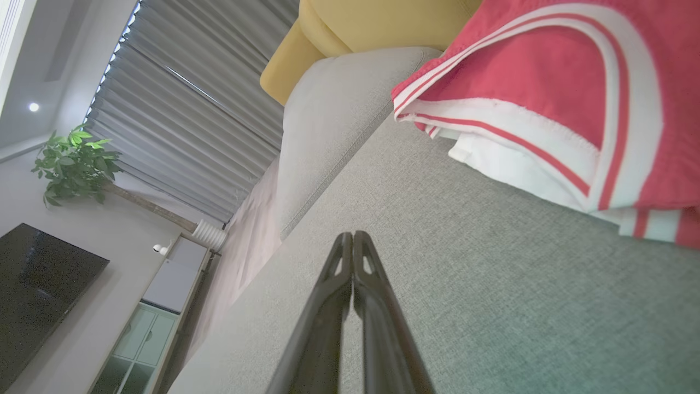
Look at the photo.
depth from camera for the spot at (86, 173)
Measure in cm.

258 cm.

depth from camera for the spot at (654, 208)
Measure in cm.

9 cm.

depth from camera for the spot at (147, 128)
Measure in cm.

323 cm.

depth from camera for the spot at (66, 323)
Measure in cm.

187 cm.

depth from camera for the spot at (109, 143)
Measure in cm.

322 cm.

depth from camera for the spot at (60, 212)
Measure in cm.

242 cm.

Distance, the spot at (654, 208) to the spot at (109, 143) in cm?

449 cm.

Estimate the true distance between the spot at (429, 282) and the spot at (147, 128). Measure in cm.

412 cm.

